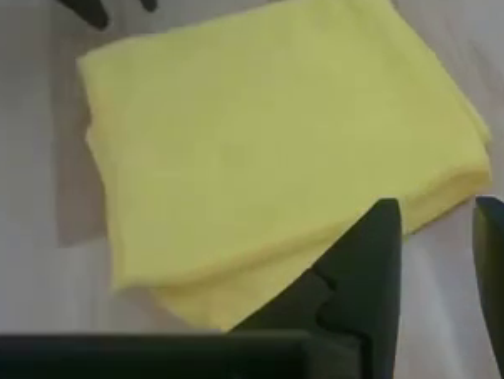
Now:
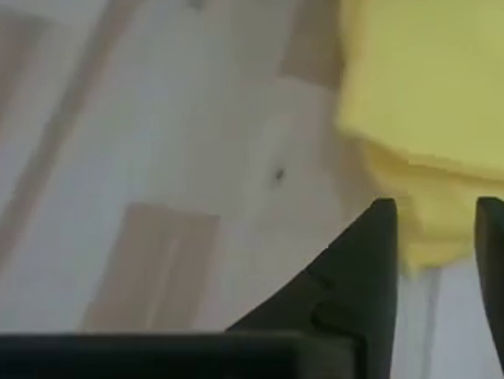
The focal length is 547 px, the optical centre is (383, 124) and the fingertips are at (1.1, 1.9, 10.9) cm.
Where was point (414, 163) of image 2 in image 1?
[204, 277]
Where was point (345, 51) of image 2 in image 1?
[106, 196]
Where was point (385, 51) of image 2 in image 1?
[140, 183]
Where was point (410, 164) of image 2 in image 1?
[201, 280]
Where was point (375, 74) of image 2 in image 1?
[137, 212]
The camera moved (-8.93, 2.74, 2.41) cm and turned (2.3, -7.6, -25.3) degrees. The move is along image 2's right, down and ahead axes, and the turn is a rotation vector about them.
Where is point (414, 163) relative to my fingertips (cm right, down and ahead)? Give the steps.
Match in image 1: (204, 277)
Lens distortion: small
With the camera's turn undone = (204, 277) rotated by (-2.3, 7.6, 25.3) degrees = (227, 220)
Shift in x = 227 - 414 = -187 px
Pixels from centre = 227 - 383 = -156 px
Depth = (focal length * move right - pixels from centre * move ahead) / shift = (547 * (-8.93) - (-156) * 2.41) / (-187) = (-4884.71 - (-375.96)) / (-187) = -4508.75 / (-187) = 24.1 cm
Right of the camera = (x - centre x) * depth / focal length = (414 - 383) * 24.1 / 547 = 1.4 cm
Down from the camera = (y - centre y) * depth / focal length = (163 - 124) * 24.1 / 547 = 1.7 cm
Offset = (right, down, depth) - fingertips = (1.4, 1.7, 24.1) - (1.1, 1.9, 10.9) = (0.3, -0.2, 13.2) cm
Would the fingertips close on that exact spot? no
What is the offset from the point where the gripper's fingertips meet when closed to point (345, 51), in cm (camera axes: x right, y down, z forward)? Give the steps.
Match in image 1: (106, 196)
Lens distortion: small
With the camera's turn undone = (106, 196) rotated by (-2.3, 7.6, 25.3) degrees = (181, 110)
Shift in x = 181 - 345 = -164 px
Pixels from centre = 181 - 383 = -202 px
Depth = (focal length * move right - pixels from centre * move ahead) / shift = (547 * (-8.93) - (-202) * 2.41) / (-164) = (-4884.71 - (-486.82)) / (-164) = -4397.89 / (-164) = 26.8 cm
Right of the camera = (x - centre x) * depth / focal length = (345 - 383) * 26.8 / 547 = -1.9 cm
Down from the camera = (y - centre y) * depth / focal length = (51 - 124) * 26.8 / 547 = -3.6 cm
Offset = (right, down, depth) - fingertips = (-1.9, -3.6, 26.8) - (1.1, 1.9, 10.9) = (-3.0, -5.5, 15.9) cm
Would the fingertips close on that exact spot? no
